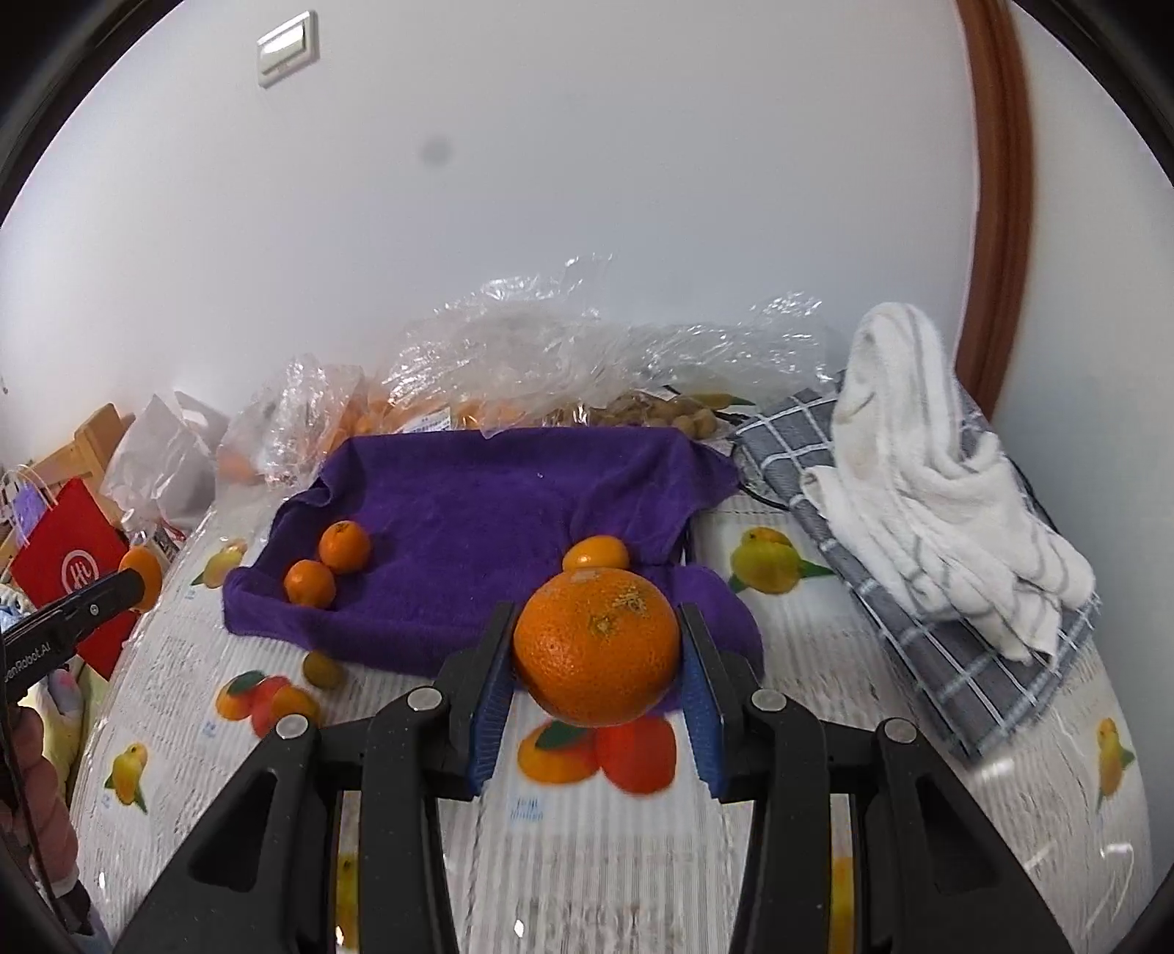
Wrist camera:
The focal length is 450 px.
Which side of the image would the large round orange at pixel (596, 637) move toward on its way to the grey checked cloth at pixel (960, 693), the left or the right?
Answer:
right
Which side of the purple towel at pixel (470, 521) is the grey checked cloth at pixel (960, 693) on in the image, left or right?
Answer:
right
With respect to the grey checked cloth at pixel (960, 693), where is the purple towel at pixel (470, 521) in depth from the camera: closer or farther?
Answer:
farther
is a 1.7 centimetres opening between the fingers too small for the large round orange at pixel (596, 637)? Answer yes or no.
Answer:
yes
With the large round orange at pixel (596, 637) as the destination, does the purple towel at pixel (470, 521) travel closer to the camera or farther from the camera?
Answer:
closer
